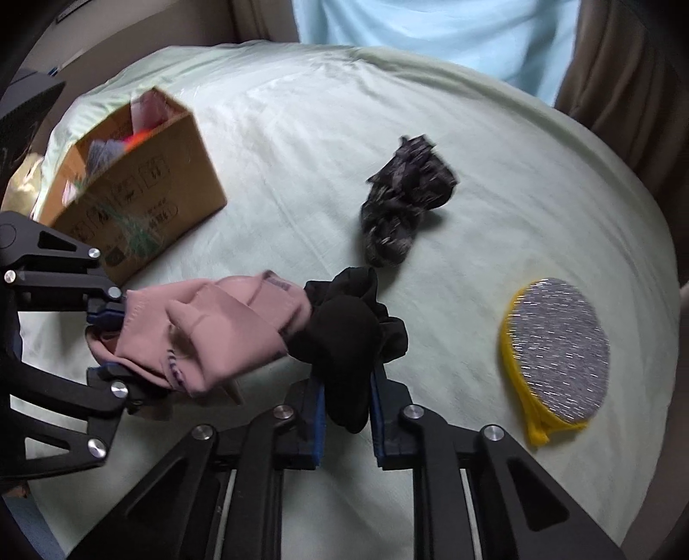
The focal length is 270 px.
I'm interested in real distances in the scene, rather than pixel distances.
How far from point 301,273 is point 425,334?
0.09m

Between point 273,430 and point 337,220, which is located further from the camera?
point 337,220

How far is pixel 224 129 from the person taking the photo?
0.30 meters

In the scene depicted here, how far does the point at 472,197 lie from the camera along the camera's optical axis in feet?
0.67

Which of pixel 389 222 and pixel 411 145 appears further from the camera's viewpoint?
pixel 411 145

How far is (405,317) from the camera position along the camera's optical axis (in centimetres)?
15.5

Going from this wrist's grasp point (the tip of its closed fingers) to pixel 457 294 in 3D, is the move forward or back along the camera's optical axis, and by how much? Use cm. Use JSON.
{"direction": "forward", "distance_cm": 3.1}

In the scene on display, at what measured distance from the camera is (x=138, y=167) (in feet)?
0.41

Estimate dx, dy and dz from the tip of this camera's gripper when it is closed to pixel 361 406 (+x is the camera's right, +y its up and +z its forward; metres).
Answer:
(0.006, -0.009, -0.029)

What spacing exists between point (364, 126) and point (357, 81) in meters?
0.21

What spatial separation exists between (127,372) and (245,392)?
73mm

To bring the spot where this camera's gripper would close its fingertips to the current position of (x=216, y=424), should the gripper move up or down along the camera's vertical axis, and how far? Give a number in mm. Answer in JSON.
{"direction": "down", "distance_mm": 38}

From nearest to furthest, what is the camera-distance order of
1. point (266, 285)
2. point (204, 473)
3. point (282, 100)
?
point (204, 473)
point (266, 285)
point (282, 100)

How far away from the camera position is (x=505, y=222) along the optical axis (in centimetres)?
19.2

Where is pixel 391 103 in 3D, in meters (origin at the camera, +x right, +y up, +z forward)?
(0.069, 0.275, 0.308)

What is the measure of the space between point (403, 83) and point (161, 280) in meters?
0.48

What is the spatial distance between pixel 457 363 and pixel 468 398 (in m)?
0.02

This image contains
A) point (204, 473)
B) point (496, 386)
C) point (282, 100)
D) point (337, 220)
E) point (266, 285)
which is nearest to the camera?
point (204, 473)

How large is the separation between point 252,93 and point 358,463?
0.56 meters

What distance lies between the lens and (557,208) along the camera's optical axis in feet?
0.66

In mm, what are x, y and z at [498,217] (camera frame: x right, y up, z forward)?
(133, 65, 193)

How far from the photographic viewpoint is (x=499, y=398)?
12.6 cm

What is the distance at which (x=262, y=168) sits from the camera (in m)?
0.24

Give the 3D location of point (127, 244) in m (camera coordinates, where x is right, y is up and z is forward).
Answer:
(-0.170, 0.039, 0.155)

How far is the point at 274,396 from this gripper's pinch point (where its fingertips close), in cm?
4.4

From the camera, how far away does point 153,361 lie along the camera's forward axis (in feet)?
0.26
